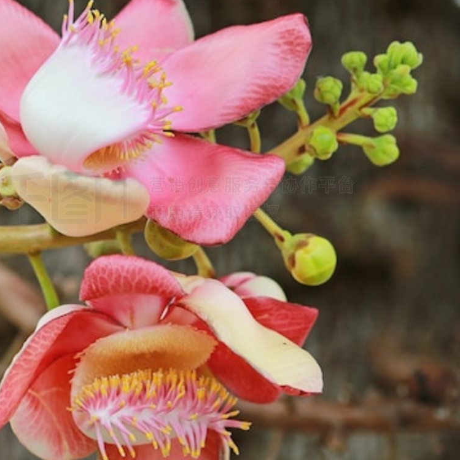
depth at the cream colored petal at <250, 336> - 34 centimeters
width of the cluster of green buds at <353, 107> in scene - 3 centimeters
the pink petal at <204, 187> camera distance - 35 centimeters
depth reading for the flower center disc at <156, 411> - 35 centimeters
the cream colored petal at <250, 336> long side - 4 centimeters
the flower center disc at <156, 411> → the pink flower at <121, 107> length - 7 centimeters
